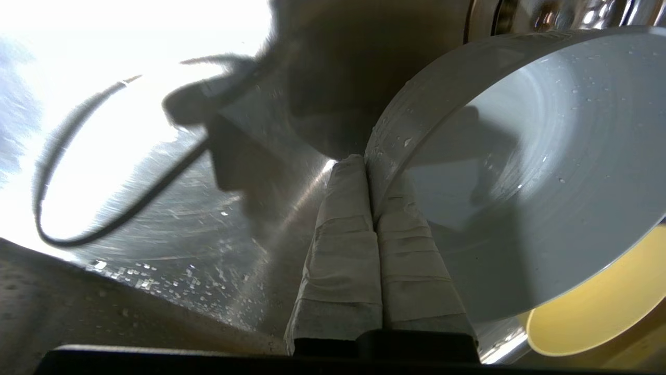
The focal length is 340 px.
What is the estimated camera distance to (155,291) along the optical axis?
195 mm

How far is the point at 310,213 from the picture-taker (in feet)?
0.700

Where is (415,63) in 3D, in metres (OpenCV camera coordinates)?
(0.045, -0.070, 0.185)

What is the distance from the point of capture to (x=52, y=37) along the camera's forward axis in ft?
0.452

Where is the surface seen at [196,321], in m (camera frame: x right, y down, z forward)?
(-0.087, 0.084, 0.210)

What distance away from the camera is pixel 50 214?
16.5 cm

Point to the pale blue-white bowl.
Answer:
(520, 171)

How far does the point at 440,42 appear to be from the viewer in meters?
0.184

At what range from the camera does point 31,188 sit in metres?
0.159

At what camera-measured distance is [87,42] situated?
14.3cm

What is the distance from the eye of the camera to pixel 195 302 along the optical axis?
0.661ft
